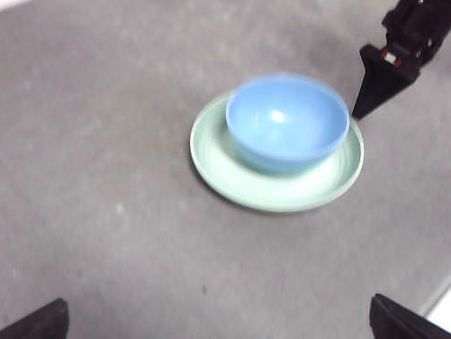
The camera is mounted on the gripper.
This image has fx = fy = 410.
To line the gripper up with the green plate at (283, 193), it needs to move 67 mm to the right.
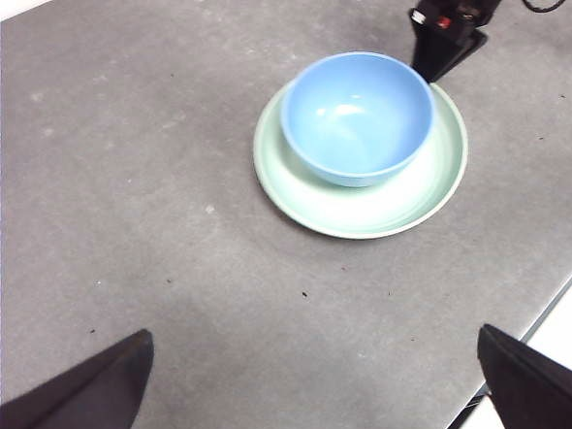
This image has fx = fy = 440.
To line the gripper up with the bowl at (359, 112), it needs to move 44 mm to the right.
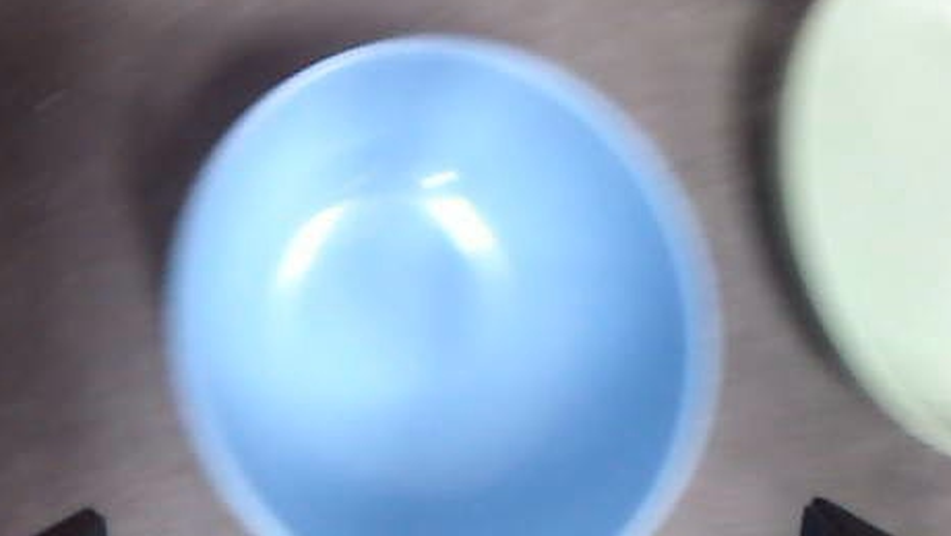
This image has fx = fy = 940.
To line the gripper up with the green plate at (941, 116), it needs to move 181 mm to the right.
